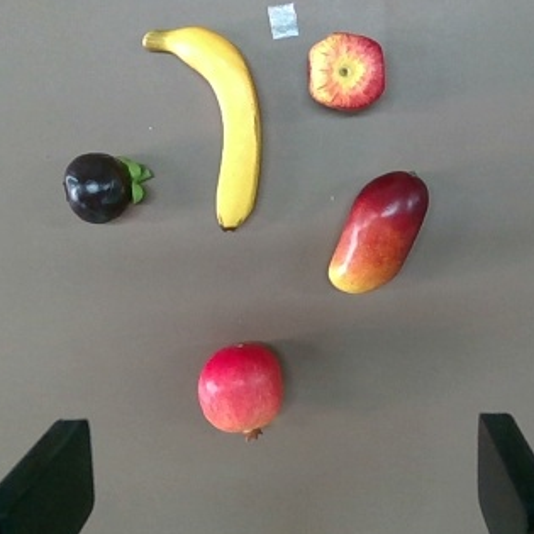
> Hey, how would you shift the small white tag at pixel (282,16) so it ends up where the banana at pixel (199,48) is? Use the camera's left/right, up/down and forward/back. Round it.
left by 7 cm, then down by 3 cm, then back by 2 cm
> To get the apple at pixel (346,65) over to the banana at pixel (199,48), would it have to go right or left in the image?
left
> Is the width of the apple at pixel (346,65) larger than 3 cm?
yes
